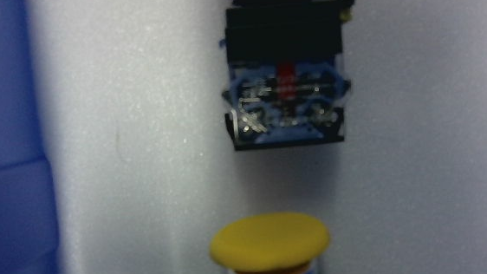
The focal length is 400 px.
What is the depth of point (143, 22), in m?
0.140
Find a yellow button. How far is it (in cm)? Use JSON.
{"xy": [268, 242], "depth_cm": 12.7}
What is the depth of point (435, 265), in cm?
15.4
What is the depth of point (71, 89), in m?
0.142
